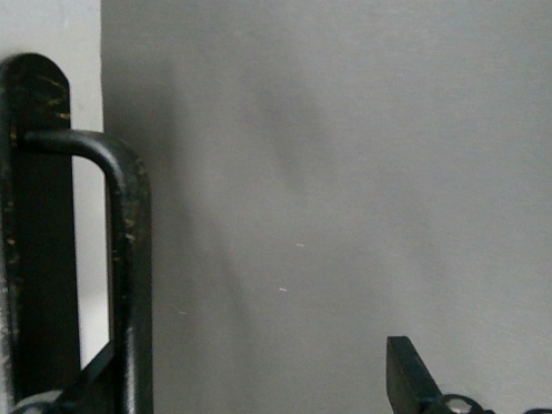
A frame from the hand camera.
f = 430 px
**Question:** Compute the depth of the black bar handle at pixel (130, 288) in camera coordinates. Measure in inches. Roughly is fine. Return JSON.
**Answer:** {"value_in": 5}

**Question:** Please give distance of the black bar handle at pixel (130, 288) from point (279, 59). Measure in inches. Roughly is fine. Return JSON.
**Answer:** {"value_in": 7}

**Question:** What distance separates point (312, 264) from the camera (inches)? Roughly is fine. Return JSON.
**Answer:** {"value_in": 11}

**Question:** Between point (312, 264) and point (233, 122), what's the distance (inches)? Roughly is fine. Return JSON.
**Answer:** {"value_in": 4}

